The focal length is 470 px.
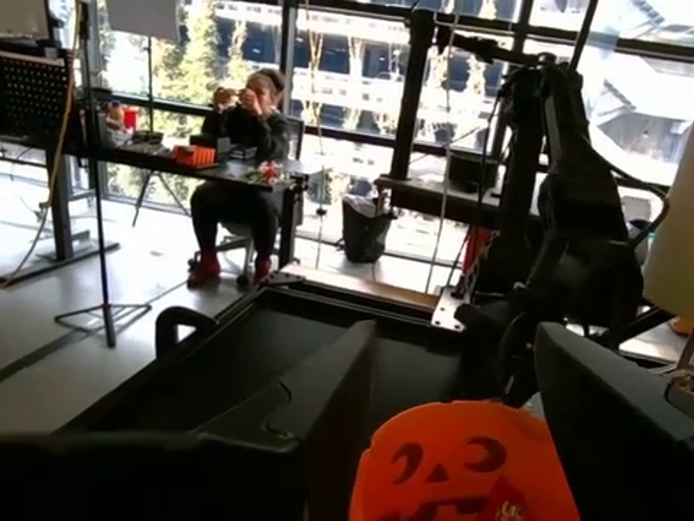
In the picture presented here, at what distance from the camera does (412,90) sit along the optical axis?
3.701 feet

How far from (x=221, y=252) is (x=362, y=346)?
3038 millimetres

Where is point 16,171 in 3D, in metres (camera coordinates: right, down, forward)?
(-2.306, -0.624, 3.535)

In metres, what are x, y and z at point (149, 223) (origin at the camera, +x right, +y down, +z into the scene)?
(-1.420, -0.267, 3.563)

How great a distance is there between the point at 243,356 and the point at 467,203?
64.1 centimetres

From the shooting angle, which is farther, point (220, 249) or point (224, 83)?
point (224, 83)

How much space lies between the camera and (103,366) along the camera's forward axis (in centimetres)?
198.6

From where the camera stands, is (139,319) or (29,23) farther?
(29,23)

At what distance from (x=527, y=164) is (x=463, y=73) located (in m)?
2.508

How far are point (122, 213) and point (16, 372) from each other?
1.949 metres

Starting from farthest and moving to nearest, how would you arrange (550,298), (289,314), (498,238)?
1. (289,314)
2. (498,238)
3. (550,298)

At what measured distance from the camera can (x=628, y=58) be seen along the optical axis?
2.759 meters

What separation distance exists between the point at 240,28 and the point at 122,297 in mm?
1939

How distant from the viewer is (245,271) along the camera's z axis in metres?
2.841

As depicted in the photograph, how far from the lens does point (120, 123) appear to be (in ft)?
8.161

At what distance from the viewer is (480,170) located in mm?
1138

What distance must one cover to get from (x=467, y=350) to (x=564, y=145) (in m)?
0.331

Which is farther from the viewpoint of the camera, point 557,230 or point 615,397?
point 557,230

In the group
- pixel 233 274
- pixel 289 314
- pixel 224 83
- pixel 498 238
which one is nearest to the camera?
pixel 498 238

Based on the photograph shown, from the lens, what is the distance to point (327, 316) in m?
0.745

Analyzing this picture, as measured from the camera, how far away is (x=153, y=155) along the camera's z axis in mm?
2070

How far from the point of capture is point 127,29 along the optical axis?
3097 millimetres

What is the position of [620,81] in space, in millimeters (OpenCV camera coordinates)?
(1750, -1144, 2811)
